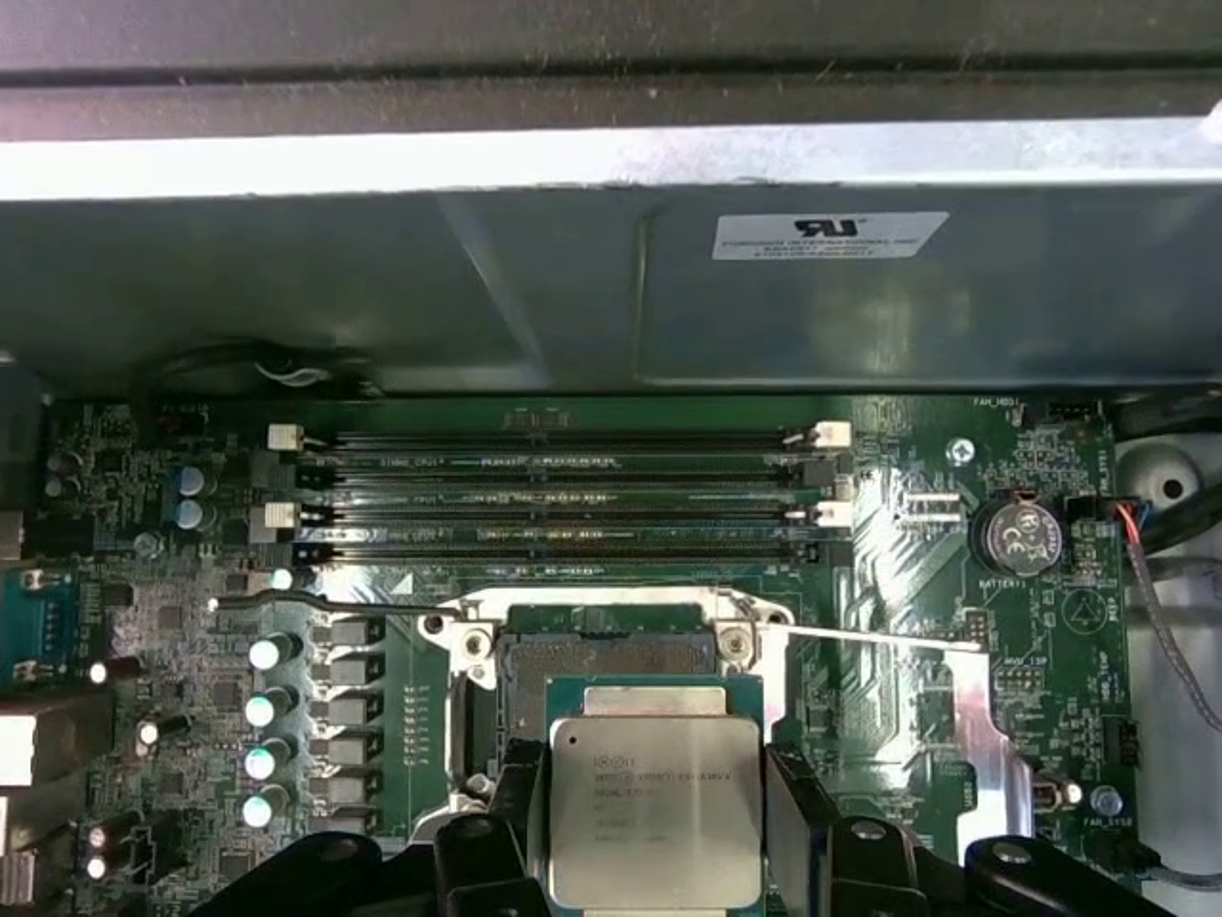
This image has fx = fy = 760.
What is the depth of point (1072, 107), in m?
0.063
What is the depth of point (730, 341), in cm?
16.6
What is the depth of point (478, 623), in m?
0.204
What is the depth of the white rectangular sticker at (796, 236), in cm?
10.4
